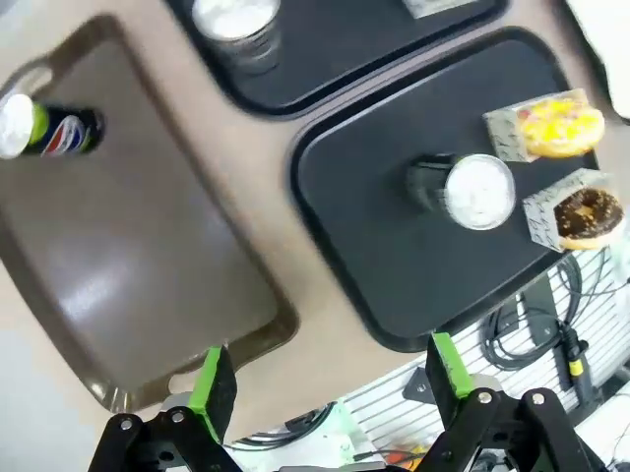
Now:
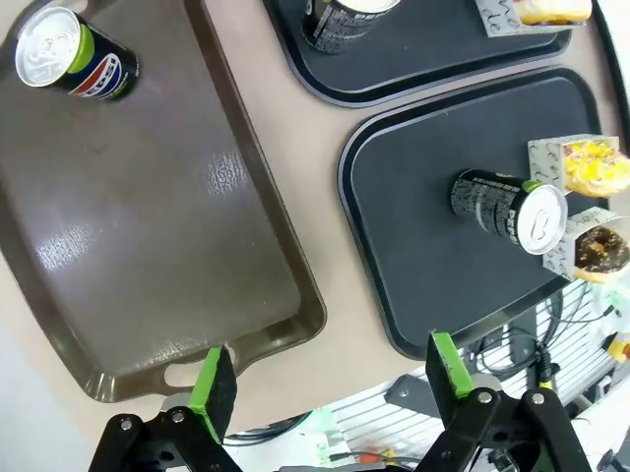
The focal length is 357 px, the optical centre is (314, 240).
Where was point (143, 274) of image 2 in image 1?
[136, 298]
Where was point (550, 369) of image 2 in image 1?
[577, 347]
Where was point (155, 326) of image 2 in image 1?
[154, 344]
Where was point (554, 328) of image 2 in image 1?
[576, 304]
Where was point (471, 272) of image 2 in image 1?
[447, 258]
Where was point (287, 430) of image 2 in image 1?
[307, 433]
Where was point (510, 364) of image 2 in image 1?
[533, 347]
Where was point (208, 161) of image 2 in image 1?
[171, 192]
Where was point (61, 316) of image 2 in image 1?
[76, 343]
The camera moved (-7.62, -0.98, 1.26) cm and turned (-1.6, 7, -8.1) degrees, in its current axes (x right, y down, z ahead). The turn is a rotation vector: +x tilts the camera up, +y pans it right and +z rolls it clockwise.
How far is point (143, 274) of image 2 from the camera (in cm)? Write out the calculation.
Match in image 1: (136, 298)
Lens distortion: too large to triangulate
Estimated depth ≈ 30.9 cm
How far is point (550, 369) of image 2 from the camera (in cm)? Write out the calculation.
Match in image 1: (577, 347)
Lens distortion: too large to triangulate
Estimated depth ≈ 59.1 cm
